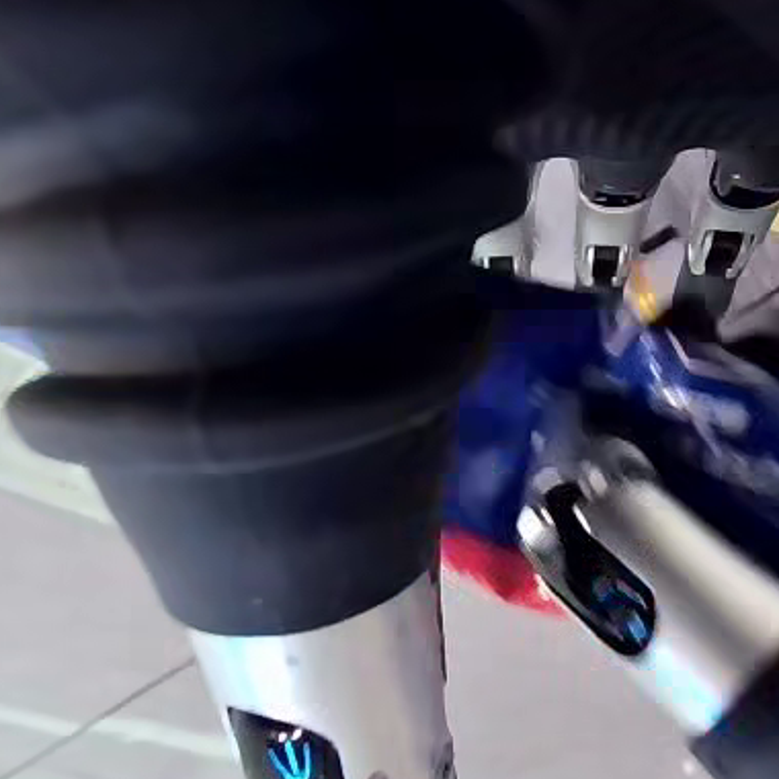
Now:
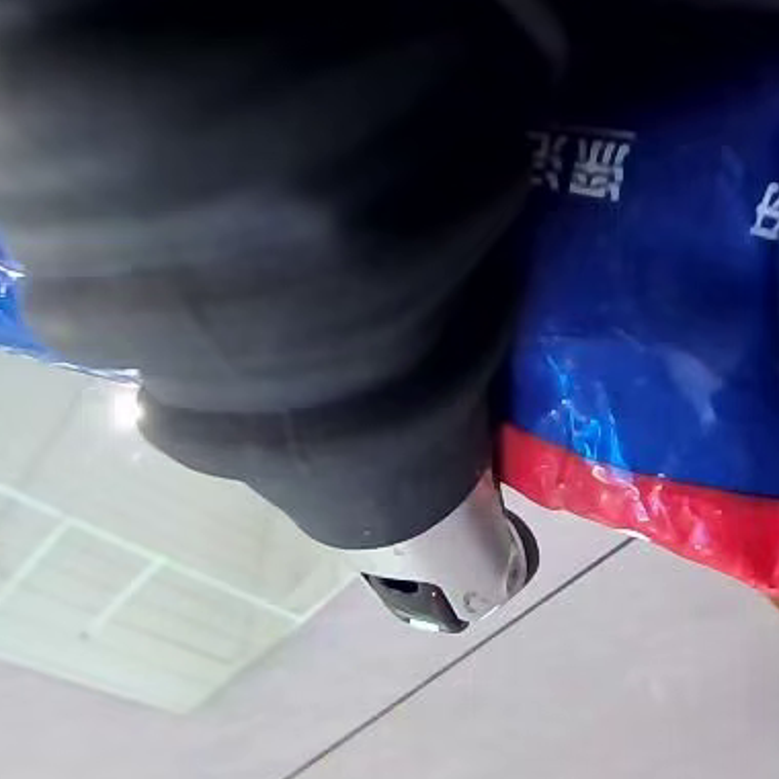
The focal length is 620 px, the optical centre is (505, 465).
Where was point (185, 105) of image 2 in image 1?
on the gripper
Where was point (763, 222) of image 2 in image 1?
moved
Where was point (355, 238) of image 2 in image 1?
on the gripper
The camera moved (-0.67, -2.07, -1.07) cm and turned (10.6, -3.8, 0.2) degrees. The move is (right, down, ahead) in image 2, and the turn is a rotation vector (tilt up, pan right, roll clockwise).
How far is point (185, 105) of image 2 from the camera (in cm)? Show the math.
In image 1: it moves with the camera, so can't triangulate
Depth by eye ≈ 4.4 cm
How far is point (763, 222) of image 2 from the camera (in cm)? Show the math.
In image 1: it moved, so can't triangulate
Depth by eye ≈ 6.3 cm
